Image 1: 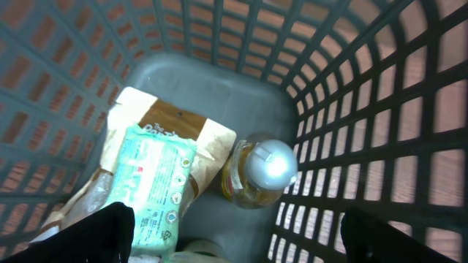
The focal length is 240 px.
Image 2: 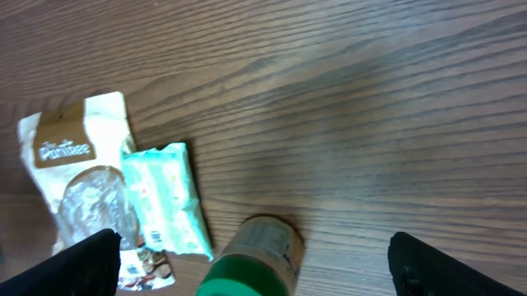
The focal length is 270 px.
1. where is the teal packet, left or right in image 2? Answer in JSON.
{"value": "left"}
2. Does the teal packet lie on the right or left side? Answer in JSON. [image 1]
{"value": "left"}
